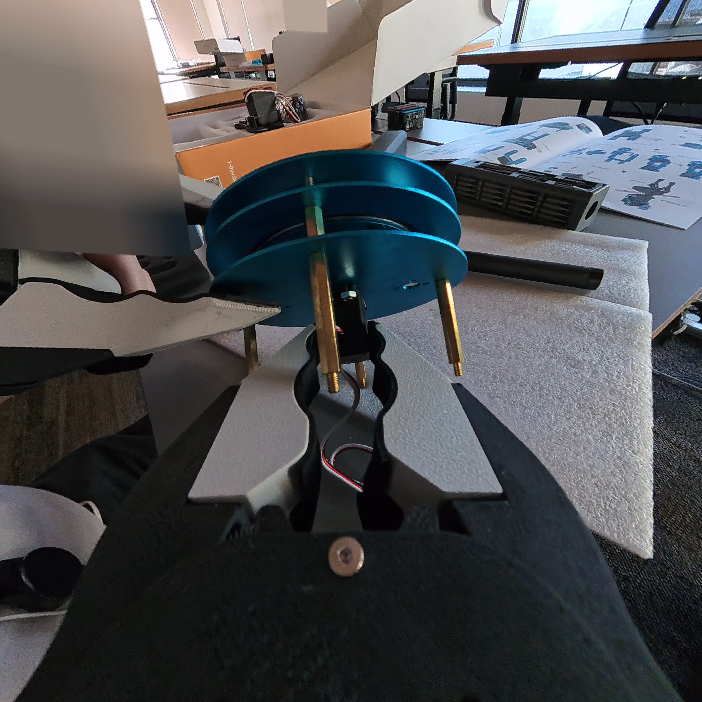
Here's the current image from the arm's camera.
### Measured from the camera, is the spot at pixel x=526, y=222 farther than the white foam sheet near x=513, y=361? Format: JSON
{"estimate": true}

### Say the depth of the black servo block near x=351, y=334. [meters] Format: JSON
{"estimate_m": 0.130}

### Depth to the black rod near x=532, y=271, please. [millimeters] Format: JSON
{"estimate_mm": 241}

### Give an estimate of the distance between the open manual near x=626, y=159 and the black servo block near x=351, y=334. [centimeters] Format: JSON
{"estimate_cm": 51.1}

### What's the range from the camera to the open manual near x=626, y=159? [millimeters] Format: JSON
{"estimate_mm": 389}

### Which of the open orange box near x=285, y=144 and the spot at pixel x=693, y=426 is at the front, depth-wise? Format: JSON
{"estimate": "open orange box near x=285, y=144"}

